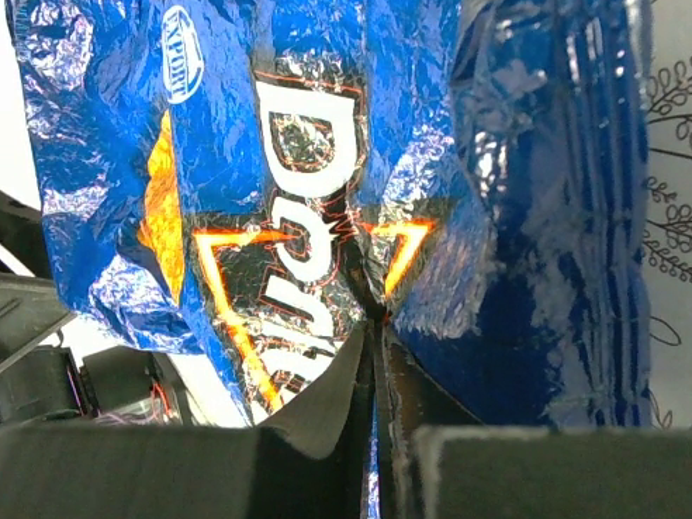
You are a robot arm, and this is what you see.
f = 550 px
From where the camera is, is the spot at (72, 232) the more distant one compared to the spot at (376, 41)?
Yes

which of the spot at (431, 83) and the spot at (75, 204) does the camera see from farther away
The spot at (75, 204)

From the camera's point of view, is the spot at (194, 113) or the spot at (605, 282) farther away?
The spot at (194, 113)

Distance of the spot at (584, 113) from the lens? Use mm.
Approximately 80 mm

